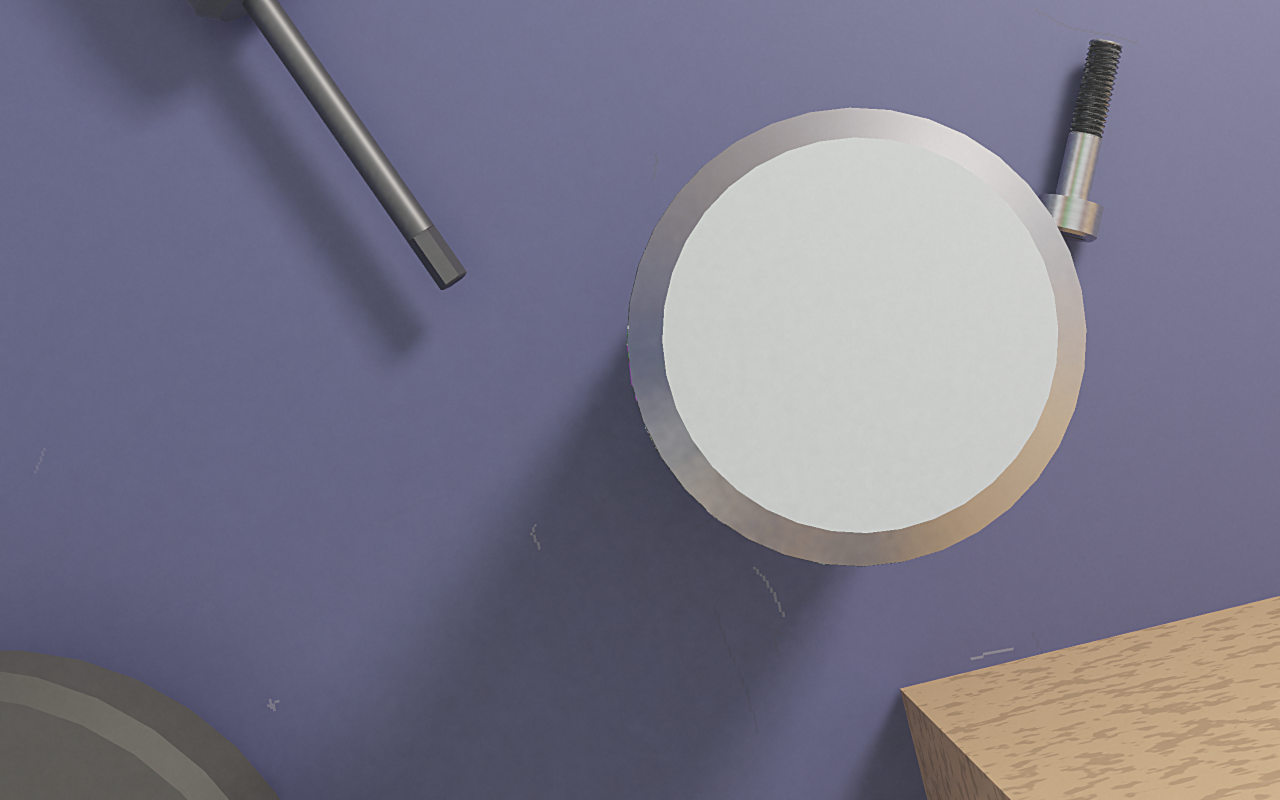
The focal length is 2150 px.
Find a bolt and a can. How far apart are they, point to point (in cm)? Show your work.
Bolt: at (1085, 147), depth: about 37.0 cm
Can: at (856, 337), depth: about 24.4 cm
Difference in the image plane: about 6.4 cm
Depth difference = 37.0 - 24.4 = 12.6 cm
Straight-line distance = sqrt(difference in the image plane^2 + depth difference^2) = sqrt(6.4^2 + 12.6^2) = 14.1 cm
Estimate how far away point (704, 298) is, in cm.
24.4
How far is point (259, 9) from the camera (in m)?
0.366
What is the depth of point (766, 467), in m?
0.244
